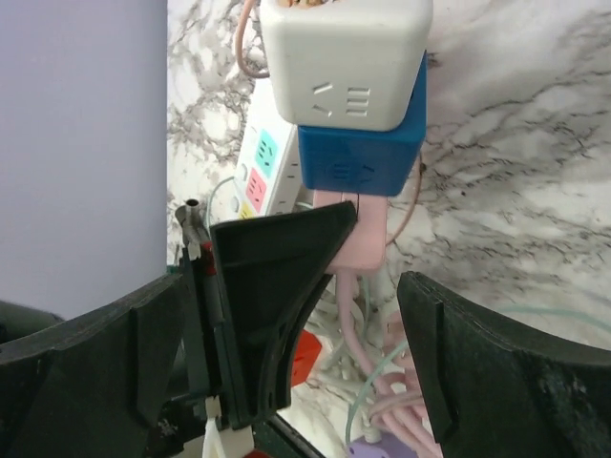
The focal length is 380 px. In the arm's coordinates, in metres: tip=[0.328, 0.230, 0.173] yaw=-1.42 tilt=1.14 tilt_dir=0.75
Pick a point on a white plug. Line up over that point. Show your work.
White plug: at (345, 57)
Where the gripper would land: (484, 255)
Offset right in the picture ≈ 0.026 m (as if seen from straight overhead; perspective puts the point's pixel left of the landing spot)
Offset up in the picture ≈ 0.080 m
Picture right, in the arm's axes = (cos(yaw), sin(yaw)) = (cos(-1.42), sin(-1.42)) = (0.150, -0.989)
Picture up, in the arm's axes = (-sin(yaw), cos(yaw)) = (0.989, 0.150)
Move = offset right × picture right + offset up × picture up = 0.026 × (0.150, -0.989) + 0.080 × (0.989, 0.150) = (0.083, -0.014) m
Target = tip + move = (0.328, 0.230) + (0.083, -0.014) = (0.411, 0.216) m
Length of the move = √(0.083² + (-0.014)²) = 0.084 m
Lined up to begin with (within 0.02 m)? 0.084 ≥ 0.02, so no
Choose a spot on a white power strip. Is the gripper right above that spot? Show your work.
White power strip: at (268, 181)
Where the gripper would land: (484, 255)
Offset right in the picture ≈ -0.154 m
Offset up in the picture ≈ 0.059 m
Picture right, in the arm's axes = (cos(yaw), sin(yaw)) = (cos(-1.42), sin(-1.42)) = (0.150, -0.989)
Picture up, in the arm's axes = (-sin(yaw), cos(yaw)) = (0.989, 0.150)
Move = offset right × picture right + offset up × picture up = -0.154 × (0.150, -0.989) + 0.059 × (0.989, 0.150) = (0.035, 0.161) m
Target = tip + move = (0.328, 0.230) + (0.035, 0.161) = (0.363, 0.391) m
Length of the move = √(0.035² + 0.161²) = 0.165 m
Lined up (within 0.02 m)? 0.165 ≥ 0.02, so no
